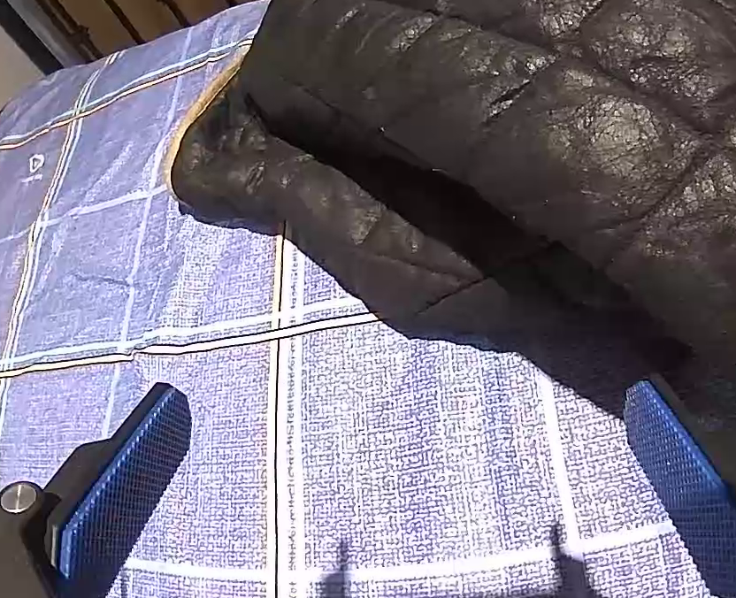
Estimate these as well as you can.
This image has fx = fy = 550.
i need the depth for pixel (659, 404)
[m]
about 0.094 m

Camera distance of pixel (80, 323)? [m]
about 0.413 m

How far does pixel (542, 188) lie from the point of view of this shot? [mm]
about 190 mm

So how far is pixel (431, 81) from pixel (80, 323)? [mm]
about 352 mm

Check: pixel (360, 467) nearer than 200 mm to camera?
no

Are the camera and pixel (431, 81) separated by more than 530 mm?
no

